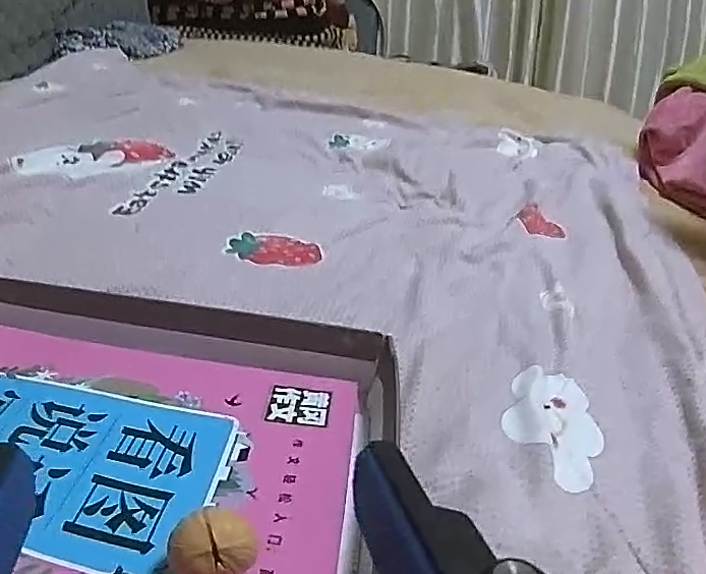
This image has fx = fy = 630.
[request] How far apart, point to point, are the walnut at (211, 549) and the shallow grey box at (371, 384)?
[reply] about 16.2 cm
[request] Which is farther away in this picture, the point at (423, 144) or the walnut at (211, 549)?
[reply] the point at (423, 144)
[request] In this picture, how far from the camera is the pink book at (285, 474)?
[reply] about 27.5 cm
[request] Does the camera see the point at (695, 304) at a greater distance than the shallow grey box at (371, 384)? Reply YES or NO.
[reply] YES
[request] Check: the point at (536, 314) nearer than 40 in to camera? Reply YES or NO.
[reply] YES
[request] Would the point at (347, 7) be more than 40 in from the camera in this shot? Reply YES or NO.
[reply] YES
